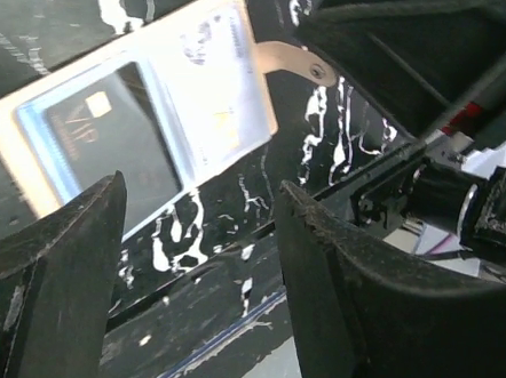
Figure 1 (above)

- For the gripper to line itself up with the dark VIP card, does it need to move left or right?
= left
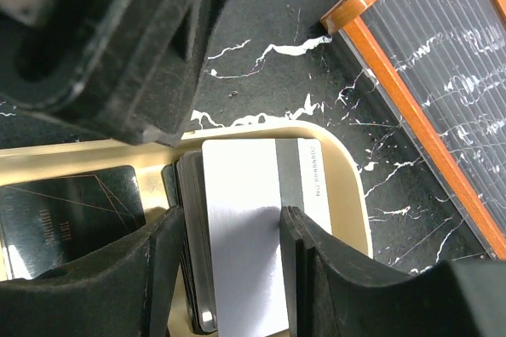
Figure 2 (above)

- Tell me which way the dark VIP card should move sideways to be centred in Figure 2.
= right
